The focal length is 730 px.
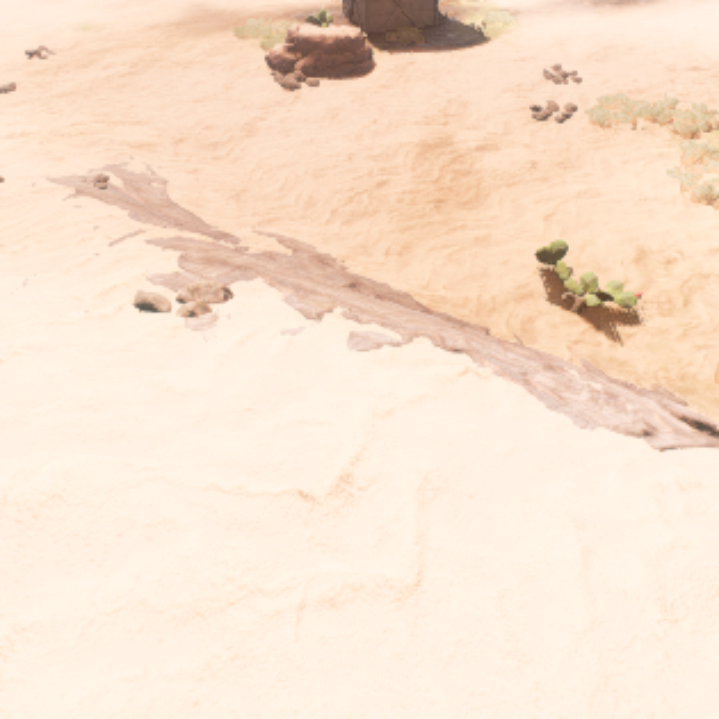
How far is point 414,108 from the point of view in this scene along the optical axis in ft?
29.1

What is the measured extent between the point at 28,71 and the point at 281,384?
10827 mm

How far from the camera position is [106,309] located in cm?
227

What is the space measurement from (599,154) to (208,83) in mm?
5458

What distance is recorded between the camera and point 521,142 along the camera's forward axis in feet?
26.3

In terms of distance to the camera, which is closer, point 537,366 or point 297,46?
point 537,366

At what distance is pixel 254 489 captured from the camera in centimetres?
138

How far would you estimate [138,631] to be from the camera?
1.16 metres

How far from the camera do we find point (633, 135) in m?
8.08

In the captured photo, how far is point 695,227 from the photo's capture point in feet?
21.4

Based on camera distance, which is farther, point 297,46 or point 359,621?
point 297,46

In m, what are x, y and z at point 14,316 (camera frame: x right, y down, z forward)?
(-1.07, -0.15, 2.27)

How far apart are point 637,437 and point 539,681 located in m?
0.84

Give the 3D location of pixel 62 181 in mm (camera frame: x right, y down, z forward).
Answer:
(-2336, -1424, 5566)

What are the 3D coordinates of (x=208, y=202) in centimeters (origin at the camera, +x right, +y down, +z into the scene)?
(-147, -157, 694)

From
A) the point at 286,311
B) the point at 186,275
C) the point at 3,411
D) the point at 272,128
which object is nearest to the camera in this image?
the point at 3,411

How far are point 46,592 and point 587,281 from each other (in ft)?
16.3

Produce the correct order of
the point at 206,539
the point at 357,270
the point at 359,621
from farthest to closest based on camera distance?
the point at 357,270 → the point at 206,539 → the point at 359,621

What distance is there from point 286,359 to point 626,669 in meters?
1.08

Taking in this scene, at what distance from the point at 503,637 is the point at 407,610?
0.14 m

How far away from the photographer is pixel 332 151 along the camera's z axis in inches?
310

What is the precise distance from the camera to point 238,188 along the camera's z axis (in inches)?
285

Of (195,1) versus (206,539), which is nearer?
(206,539)
